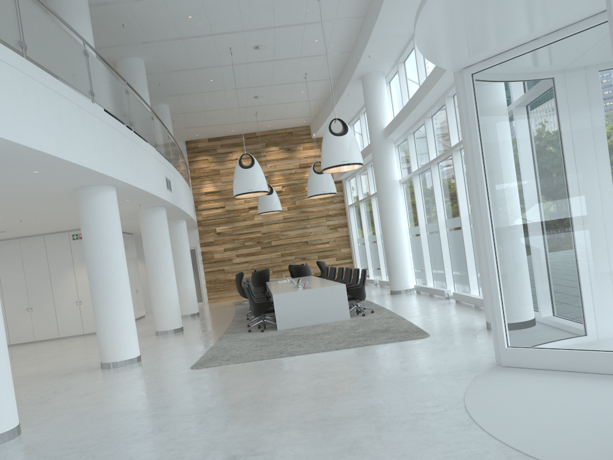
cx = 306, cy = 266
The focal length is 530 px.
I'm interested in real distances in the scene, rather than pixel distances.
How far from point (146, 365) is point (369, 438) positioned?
5722mm

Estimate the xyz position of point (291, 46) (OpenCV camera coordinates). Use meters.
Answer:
(-0.39, -5.56, 13.40)

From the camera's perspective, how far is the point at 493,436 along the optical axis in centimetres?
374

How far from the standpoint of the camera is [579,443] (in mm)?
3415

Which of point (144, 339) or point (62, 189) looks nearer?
point (62, 189)

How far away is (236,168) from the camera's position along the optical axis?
1298 cm

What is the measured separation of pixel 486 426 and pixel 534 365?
5.47ft

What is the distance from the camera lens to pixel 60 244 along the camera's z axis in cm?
1539

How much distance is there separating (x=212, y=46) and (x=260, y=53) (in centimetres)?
137

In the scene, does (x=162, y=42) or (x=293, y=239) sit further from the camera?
(x=293, y=239)

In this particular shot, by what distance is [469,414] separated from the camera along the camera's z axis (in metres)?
4.25

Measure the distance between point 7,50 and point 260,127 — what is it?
15.6 meters

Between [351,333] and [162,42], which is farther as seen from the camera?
[162,42]

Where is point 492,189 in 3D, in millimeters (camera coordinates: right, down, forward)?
(1905, -791, 5442)

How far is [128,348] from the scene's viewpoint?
29.7 ft

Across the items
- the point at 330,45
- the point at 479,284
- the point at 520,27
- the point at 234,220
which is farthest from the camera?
the point at 234,220

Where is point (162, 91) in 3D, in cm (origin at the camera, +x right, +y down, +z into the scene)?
(-418, -508, 1542)

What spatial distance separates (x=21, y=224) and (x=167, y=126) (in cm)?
570

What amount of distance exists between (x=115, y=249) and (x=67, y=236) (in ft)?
24.2

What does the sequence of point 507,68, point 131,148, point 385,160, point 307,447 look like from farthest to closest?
point 385,160 > point 131,148 > point 507,68 > point 307,447

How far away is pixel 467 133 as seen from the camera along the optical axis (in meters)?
5.59

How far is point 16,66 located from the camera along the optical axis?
6015mm

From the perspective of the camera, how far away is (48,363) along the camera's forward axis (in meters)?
10.7
